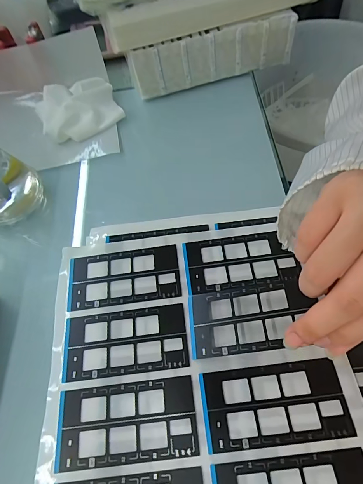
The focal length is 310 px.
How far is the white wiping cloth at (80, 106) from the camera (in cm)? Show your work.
Endpoints: (35, 111), (124, 111)
True size ~ 12.2 cm
Size in the image = 124 - 35 = 89 px
Depth = focal length * true size / size in the image = 310 * 12.2 / 89 = 42.5 cm
